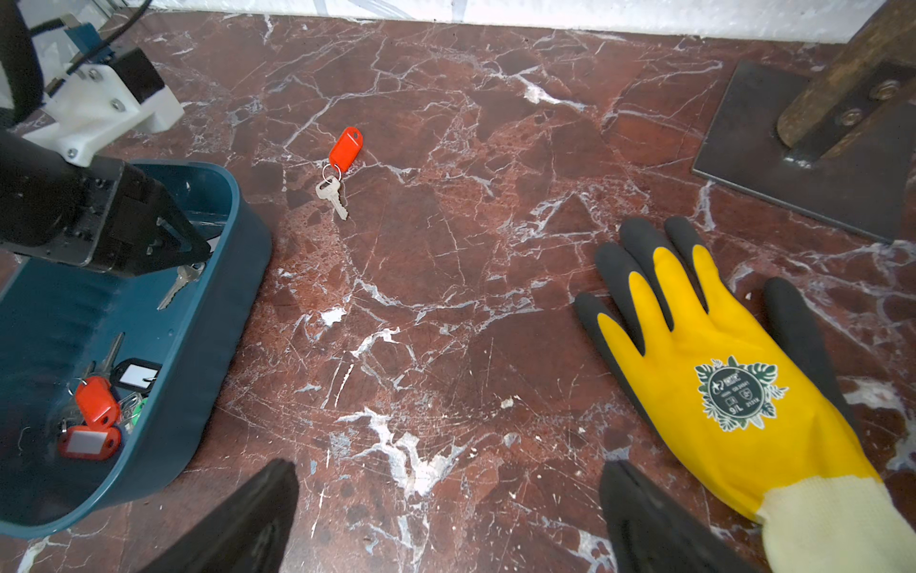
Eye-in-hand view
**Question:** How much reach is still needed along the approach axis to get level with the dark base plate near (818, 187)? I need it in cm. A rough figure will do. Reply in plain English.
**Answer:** Depth-wise, along the approach, the dark base plate lies in front of the fingers by 21cm.

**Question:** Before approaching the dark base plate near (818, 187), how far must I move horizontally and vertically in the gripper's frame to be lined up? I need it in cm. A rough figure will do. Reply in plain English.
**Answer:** Aligning the claw with the dark base plate near (818, 187) in the gripper's frame takes 30cm right and 4cm up.

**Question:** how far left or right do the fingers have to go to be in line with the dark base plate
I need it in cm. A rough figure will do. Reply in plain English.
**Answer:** The arm's lateral step to align the jaws with the dark base plate is 30cm right.

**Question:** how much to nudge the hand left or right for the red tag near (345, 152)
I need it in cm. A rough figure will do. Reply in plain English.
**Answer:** Seen from the wrist camera, the red tag near (345, 152) is offset from the fingertips by 11cm left.

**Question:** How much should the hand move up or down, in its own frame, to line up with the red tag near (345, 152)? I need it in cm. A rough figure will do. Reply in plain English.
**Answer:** In gripper coordinates, the vertical correction needed to align with the red tag near (345, 152) is 6cm up.

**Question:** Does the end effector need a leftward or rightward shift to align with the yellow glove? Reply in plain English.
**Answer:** With respect to the fingers, the yellow glove is located on the right.

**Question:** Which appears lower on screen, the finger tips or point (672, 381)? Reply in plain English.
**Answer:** In the 2D image, the finger tips appear lower than point (672, 381).

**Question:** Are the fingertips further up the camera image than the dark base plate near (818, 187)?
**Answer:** No.

